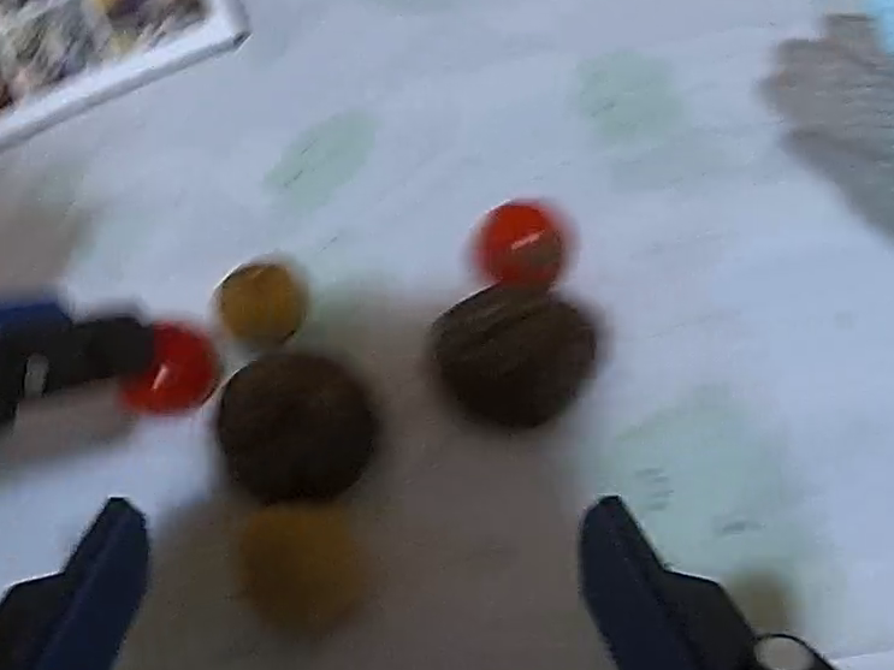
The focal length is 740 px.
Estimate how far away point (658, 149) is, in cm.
23.1
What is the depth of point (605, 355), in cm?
17.7
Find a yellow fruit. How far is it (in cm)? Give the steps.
Position in the image: (301, 568)
Endpoints: (238, 575), (365, 564)
Size in pixels = sqrt((365 - 238)^2 + (575 - 564)^2) = 127 px
Real size ≈ 2.6 cm
Depth = focal length * real size / size in pixels = 740 * 2.6 / 127 = 15.1 cm
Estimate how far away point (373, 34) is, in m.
0.370
